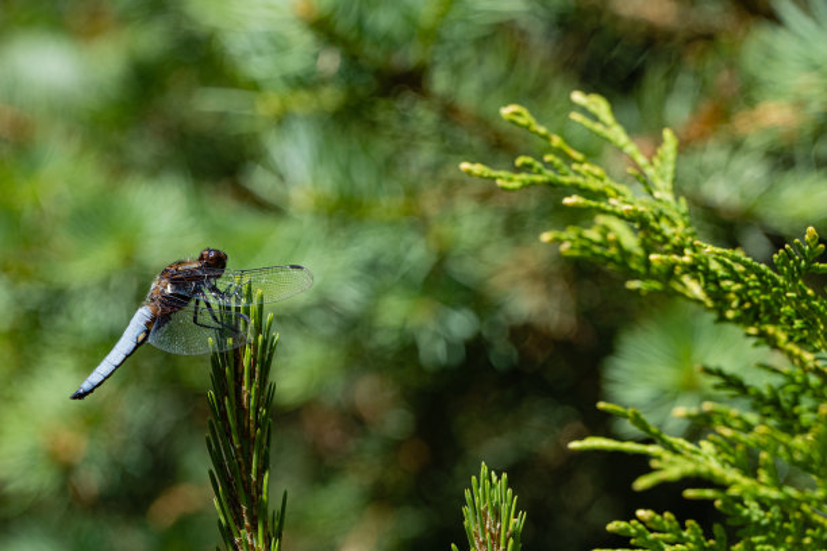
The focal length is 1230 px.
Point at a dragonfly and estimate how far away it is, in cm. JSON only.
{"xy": [197, 308], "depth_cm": 25.7}
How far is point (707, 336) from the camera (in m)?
0.30
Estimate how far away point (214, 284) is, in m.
0.26
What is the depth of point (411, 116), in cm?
33.8
